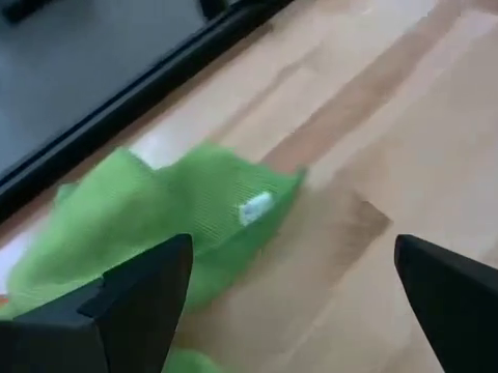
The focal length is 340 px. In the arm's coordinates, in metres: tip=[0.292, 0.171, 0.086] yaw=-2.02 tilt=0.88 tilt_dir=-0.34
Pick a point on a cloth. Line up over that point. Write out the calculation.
Cloth: at (136, 212)
Spot straight below the gripper: (305, 307)
Gap right in the image ≈ -0.089 m
Gap up in the image ≈ 0.045 m
Image right, in the arm's axes = (cos(yaw), sin(yaw)) = (cos(-2.02), sin(-2.02)) = (-0.434, -0.901)
Image up, in the arm's axes = (-sin(yaw), cos(yaw)) = (0.901, -0.434)
Move = gap right × image right + gap up × image up = -0.089 × (-0.434, -0.901) + 0.045 × (0.901, -0.434) = (0.079, 0.061) m
Target = tip + move = (0.292, 0.171) + (0.079, 0.061) = (0.371, 0.232) m
Distance to move = √(0.079² + 0.061²) = 0.100 m
Already lined up (within 0.02 m)? 0.100 ≥ 0.02, so no
